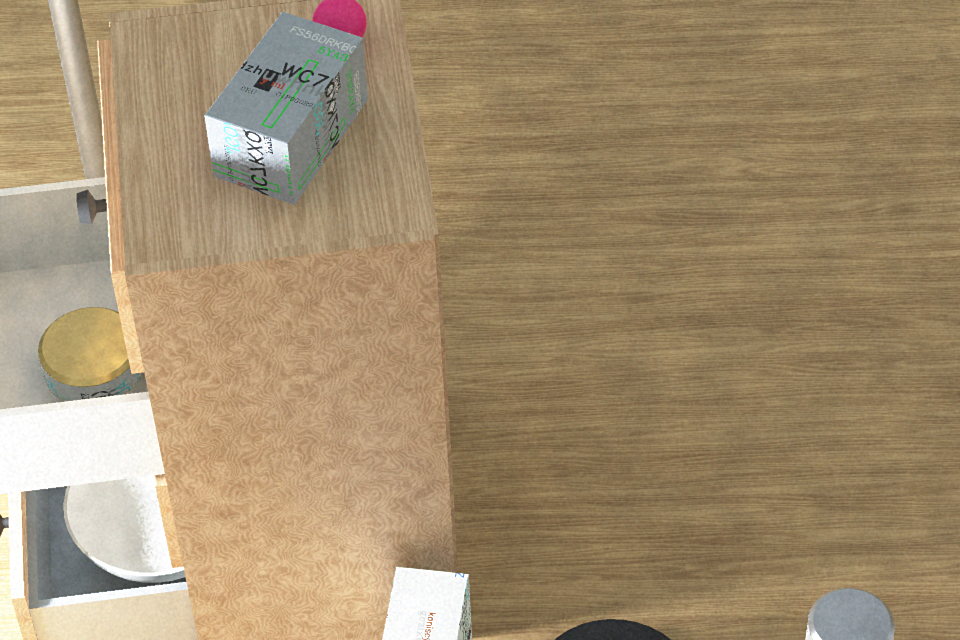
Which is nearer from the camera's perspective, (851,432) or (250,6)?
(250,6)

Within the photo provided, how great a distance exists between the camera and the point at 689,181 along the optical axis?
272.3 centimetres

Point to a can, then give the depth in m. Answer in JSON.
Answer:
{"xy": [86, 355], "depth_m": 2.187}

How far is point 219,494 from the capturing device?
2.16 metres

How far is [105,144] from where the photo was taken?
2.04 m

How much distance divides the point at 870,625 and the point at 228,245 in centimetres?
67.6

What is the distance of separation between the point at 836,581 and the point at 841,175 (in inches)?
19.84

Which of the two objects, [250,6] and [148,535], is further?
[148,535]

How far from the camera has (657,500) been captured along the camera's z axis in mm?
2469

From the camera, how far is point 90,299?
227.2 centimetres

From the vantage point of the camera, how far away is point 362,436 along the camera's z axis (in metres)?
2.12

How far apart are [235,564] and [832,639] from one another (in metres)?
0.51

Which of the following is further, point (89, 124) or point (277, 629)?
point (89, 124)

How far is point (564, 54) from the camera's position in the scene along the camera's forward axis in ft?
9.34

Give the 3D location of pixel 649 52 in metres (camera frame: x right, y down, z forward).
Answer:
(0.183, -0.289, 2.844)

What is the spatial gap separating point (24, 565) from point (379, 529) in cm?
31.7

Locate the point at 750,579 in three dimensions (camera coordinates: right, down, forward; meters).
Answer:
(0.248, 0.238, 2.410)

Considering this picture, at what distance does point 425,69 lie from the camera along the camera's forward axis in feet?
9.30
